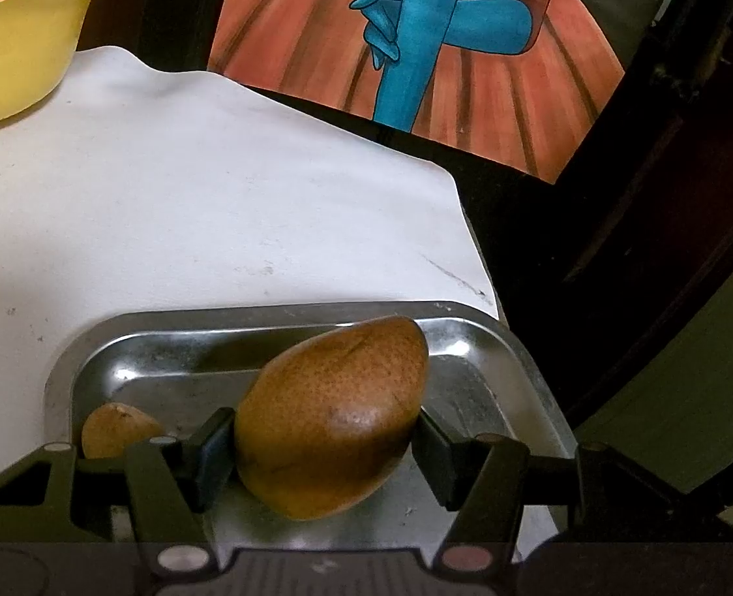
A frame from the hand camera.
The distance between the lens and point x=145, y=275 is 201 millimetres.
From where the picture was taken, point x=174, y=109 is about 312 millimetres away.
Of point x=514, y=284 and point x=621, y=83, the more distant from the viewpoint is point x=514, y=284.
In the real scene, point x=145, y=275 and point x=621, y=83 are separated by 759 millimetres, point to point.
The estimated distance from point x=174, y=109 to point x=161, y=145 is 55 millimetres.
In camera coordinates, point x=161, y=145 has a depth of 275 millimetres.
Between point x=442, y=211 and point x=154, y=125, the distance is 213 millimetres.
